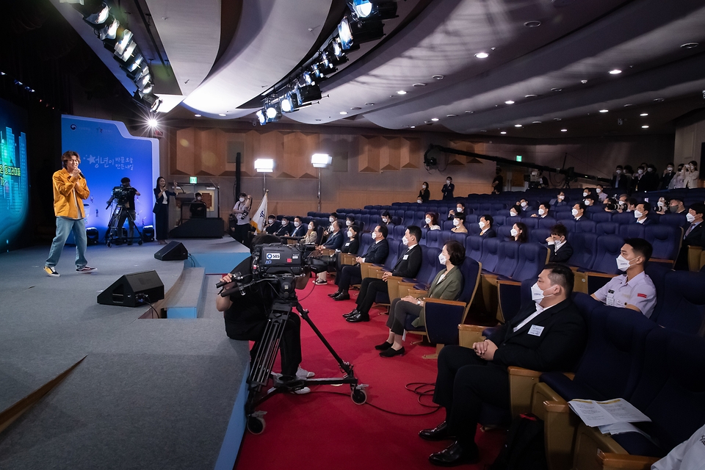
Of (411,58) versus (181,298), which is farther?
(411,58)

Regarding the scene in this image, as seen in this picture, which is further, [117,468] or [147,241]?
[147,241]

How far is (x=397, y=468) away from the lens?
225cm

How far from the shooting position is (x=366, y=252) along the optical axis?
6980 millimetres

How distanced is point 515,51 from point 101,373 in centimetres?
728

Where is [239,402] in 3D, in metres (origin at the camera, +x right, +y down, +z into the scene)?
(-0.59, 0.88, 2.36)

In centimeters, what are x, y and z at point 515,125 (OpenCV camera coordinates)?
(502, -339, 1383)

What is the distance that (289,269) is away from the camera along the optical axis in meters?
2.71

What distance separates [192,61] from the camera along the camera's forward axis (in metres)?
7.36

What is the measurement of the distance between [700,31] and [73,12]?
8301mm

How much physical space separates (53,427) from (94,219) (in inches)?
316

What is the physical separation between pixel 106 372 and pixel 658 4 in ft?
22.7

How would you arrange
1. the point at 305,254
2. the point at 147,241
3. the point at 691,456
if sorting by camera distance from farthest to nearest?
the point at 147,241 > the point at 305,254 > the point at 691,456

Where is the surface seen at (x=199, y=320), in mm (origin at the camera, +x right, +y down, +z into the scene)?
(-1179, 659, 3449)

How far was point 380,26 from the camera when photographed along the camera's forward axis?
5375 millimetres

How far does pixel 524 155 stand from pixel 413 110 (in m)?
7.92

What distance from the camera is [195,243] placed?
379 inches

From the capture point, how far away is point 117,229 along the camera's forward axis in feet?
29.2

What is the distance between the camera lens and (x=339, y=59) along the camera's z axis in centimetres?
669

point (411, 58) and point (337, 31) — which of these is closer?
point (337, 31)

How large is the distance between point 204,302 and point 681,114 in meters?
13.8

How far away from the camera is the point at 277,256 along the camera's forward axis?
2.69 m

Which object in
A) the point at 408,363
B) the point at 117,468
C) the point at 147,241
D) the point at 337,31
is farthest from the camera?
the point at 147,241
